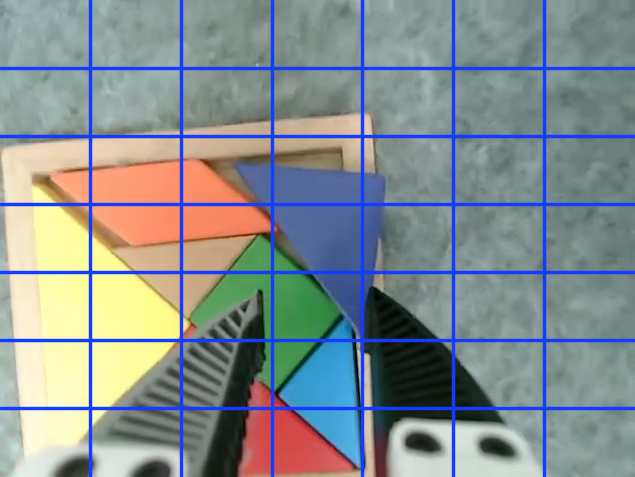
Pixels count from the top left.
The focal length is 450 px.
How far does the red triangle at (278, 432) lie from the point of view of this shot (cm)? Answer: around 14.0 cm
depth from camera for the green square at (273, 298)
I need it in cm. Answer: around 14.0 cm
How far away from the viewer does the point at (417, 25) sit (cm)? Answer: around 14.4 cm
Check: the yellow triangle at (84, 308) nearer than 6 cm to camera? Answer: no
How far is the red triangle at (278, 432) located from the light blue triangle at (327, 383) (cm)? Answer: around 2.2 cm
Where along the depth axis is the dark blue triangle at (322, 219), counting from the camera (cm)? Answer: around 13.9 cm
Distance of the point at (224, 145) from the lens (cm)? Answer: around 14.3 cm
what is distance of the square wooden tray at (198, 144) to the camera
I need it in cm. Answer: around 14.4 cm
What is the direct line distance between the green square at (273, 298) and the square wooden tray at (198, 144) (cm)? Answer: around 5.4 cm
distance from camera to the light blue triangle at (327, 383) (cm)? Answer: around 13.9 cm
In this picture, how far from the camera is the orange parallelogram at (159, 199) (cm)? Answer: around 14.2 cm
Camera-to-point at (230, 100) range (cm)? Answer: around 14.9 cm
